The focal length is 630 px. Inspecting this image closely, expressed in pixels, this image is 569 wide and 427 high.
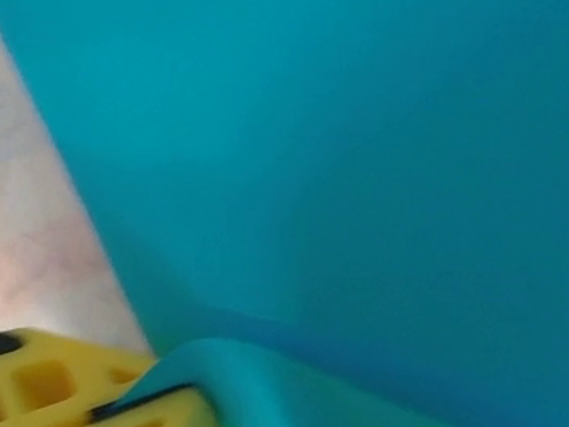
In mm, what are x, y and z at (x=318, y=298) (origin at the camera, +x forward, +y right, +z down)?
(94, 5, 13)

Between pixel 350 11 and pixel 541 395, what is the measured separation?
48 millimetres

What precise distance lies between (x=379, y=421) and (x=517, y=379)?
2.6cm

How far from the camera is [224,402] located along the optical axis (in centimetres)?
11.3

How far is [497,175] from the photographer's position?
0.066 metres

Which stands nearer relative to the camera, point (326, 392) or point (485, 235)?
point (485, 235)

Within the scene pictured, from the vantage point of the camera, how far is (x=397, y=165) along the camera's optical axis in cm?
7.6

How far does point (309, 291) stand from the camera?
0.314 feet

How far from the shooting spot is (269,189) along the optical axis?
0.311ft

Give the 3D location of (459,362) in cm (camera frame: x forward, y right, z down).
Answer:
(7.8, 2.1, 1.8)

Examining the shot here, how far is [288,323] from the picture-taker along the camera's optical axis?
102 millimetres

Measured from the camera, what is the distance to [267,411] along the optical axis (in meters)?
0.108

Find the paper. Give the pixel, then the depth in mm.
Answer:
(342, 82), 78 mm

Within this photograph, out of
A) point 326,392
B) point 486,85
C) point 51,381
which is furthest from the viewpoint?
point 51,381

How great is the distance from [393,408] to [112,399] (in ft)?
0.174

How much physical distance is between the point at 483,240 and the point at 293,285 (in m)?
0.035

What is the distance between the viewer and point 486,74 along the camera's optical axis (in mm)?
63

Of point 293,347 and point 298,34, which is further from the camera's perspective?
point 293,347
